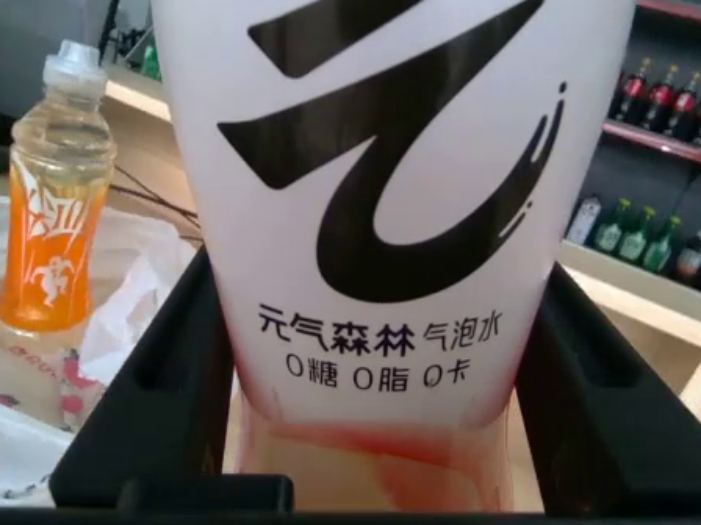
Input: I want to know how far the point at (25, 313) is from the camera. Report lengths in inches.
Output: Approximately 14.8 inches.
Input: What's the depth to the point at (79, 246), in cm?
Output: Approximately 37.7 centimeters.
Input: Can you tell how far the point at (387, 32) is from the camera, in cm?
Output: Approximately 5.2 centimeters.
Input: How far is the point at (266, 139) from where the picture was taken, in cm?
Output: Approximately 6.1 centimeters.
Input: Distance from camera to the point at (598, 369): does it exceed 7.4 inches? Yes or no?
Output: No.
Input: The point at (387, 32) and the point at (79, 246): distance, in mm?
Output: Approximately 387 millimeters.
